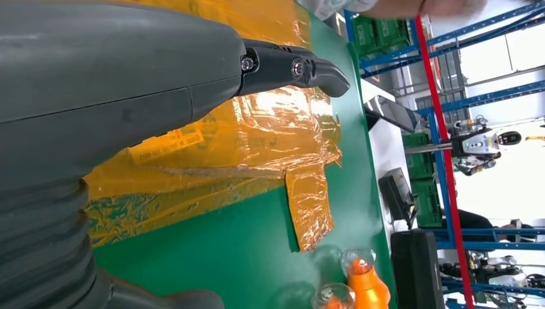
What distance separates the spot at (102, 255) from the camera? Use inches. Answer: 7.9
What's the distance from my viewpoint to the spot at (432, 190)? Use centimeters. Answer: 244.5
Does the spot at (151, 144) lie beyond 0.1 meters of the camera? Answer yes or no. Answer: Yes
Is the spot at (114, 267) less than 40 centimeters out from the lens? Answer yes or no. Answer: Yes
